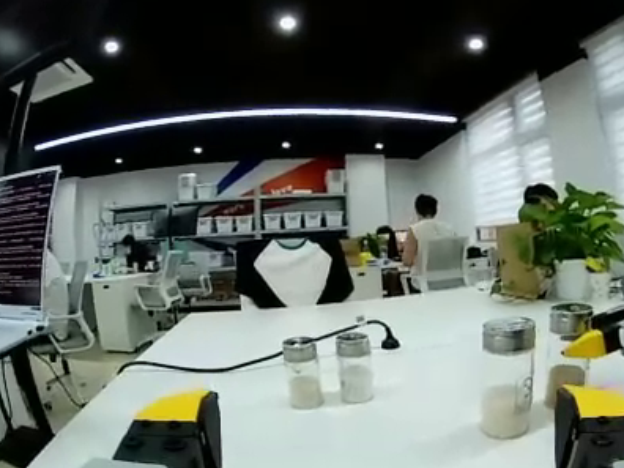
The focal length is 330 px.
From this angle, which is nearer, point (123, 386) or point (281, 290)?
point (123, 386)

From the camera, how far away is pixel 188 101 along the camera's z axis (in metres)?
3.725

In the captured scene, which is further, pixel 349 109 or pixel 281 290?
pixel 349 109

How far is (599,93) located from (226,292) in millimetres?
4842

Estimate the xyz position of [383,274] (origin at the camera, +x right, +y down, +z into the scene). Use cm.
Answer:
(69.2, 39.9, 315.3)

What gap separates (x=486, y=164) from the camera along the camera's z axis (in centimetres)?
366.9

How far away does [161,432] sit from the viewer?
0.255 feet

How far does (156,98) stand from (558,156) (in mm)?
4447

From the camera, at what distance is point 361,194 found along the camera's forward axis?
5335 millimetres

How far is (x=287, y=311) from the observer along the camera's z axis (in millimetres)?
1091

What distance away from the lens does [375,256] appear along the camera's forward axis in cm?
328.4

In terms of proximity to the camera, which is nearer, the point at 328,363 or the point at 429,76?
the point at 328,363

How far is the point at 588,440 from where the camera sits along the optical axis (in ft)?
0.172

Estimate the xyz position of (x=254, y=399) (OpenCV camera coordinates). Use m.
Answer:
(-0.092, 0.228, 0.424)

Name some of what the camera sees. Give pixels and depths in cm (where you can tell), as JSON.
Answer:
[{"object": "potted plant", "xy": [569, 229], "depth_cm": 70.5}, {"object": "taller steel-lidded jar", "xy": [506, 378], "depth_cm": 24.5}, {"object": "black microphone cable", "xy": [386, 344]}]

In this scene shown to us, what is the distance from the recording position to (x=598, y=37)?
1619 mm

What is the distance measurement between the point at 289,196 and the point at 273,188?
353 millimetres

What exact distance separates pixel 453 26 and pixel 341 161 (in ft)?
11.027
